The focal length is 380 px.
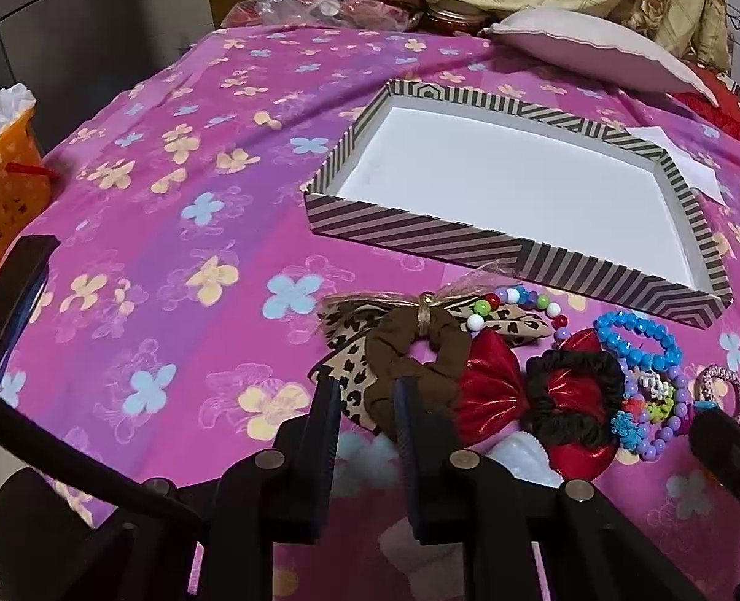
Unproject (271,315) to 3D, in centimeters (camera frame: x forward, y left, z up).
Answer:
(23.2, 6.2, -1.0)

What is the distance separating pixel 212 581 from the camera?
1.76 inches

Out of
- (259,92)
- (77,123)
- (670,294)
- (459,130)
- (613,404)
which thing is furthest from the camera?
(77,123)

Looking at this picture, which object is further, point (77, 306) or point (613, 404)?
point (77, 306)

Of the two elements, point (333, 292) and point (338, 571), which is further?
point (333, 292)

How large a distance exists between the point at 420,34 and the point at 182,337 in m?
0.72

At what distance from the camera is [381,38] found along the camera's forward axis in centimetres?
60.9

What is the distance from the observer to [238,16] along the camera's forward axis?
2.495 ft

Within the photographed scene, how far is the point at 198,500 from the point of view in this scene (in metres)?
0.07

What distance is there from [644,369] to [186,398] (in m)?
0.28

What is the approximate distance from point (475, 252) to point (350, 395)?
0.12 meters

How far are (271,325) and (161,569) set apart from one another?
7.27 inches

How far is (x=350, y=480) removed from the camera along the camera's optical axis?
17.3 centimetres

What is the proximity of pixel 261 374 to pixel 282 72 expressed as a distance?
0.49 m

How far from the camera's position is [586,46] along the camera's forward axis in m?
0.41

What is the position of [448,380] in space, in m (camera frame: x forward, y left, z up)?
(0.167, -0.036, -0.036)

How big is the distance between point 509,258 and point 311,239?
0.14 m

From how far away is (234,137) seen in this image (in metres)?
0.35

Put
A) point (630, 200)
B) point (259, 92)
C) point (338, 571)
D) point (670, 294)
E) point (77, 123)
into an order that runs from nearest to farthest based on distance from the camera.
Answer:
point (338, 571) → point (670, 294) → point (630, 200) → point (259, 92) → point (77, 123)

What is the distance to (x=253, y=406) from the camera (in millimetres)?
196

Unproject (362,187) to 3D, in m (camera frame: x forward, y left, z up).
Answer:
(0.304, 0.006, 0.094)

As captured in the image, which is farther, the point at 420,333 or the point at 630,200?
the point at 630,200

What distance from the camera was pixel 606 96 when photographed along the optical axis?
478 mm
